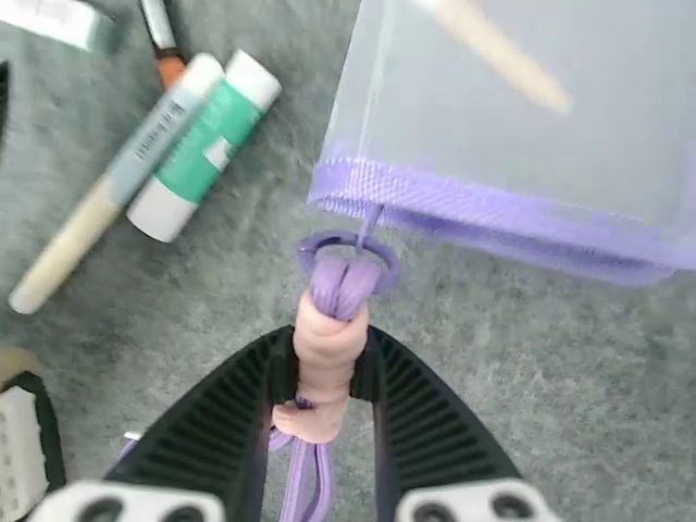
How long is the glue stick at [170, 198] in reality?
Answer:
around 3.2 inches
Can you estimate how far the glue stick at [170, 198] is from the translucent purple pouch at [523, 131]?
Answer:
around 5.8 inches
